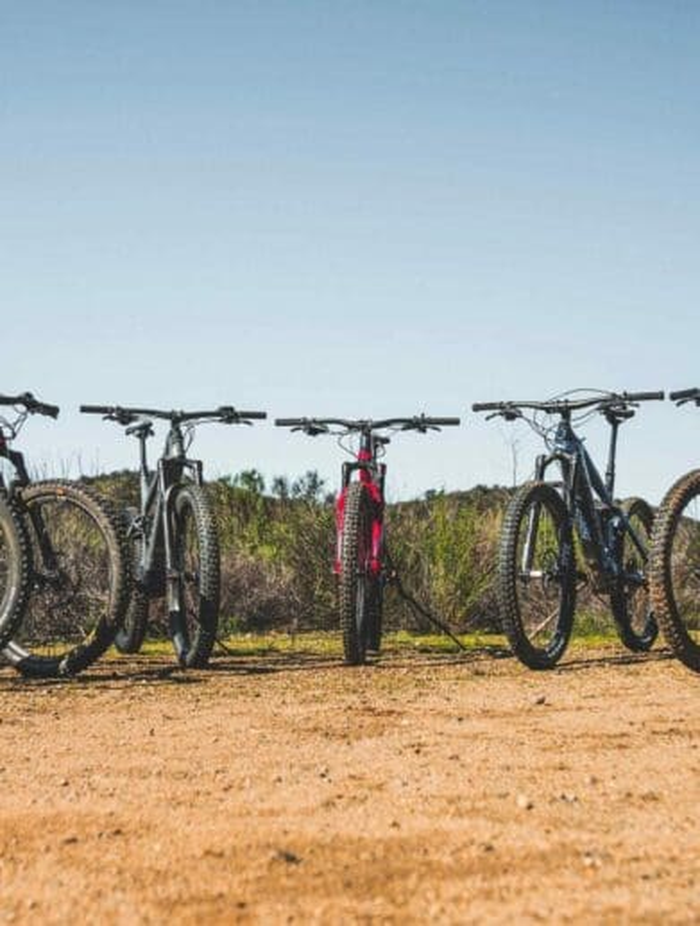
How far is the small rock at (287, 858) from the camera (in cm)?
290.2
